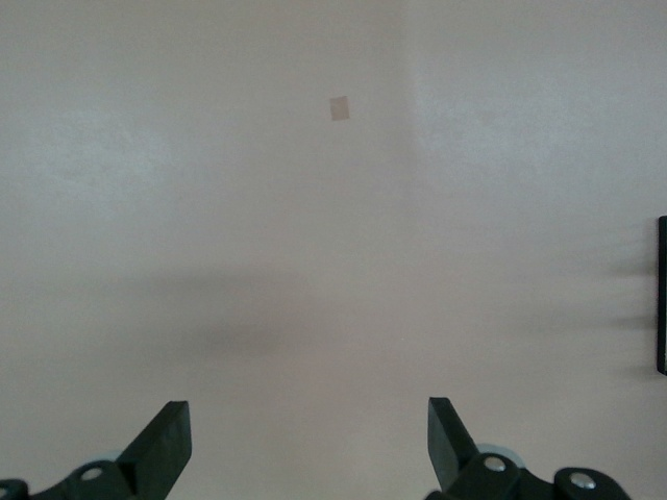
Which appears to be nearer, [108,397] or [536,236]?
[536,236]

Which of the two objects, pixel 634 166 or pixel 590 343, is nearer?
pixel 634 166

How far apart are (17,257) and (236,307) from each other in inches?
12.94

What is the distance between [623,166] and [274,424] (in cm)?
61.0

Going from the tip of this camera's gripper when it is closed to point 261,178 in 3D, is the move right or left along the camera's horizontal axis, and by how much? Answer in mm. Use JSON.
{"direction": "left", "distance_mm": 94}

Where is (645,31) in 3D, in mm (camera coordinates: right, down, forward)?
(391, -282, 509)

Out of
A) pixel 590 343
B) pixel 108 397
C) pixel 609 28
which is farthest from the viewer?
pixel 108 397

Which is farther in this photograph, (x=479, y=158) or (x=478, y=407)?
(x=478, y=407)

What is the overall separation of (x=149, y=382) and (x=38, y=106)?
0.421 meters

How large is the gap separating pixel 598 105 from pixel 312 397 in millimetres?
561

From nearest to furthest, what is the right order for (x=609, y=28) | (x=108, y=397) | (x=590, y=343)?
(x=609, y=28)
(x=590, y=343)
(x=108, y=397)

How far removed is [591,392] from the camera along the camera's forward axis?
579 mm

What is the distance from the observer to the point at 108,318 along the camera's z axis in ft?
1.941

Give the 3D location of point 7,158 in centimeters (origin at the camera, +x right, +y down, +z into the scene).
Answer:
(-46.2, -13.5, 56.3)

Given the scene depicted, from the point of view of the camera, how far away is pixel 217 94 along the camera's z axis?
1.772ft

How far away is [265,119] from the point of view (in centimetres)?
54.3

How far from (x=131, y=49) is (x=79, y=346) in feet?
1.416

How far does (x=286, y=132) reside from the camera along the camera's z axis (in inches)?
21.42

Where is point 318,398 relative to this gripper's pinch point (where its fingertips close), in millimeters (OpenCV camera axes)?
(-17, 151, 433)

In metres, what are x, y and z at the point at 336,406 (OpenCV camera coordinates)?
(-0.001, 0.226, 0.598)

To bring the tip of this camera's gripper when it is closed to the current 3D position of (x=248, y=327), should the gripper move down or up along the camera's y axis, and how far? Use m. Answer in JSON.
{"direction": "down", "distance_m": 0.044}

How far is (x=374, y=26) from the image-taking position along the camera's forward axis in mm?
520

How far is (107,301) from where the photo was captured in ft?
1.930

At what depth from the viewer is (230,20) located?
0.526 metres

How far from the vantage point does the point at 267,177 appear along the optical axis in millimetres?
554

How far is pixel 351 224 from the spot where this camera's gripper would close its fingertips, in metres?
0.409

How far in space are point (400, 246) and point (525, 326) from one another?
21.2cm
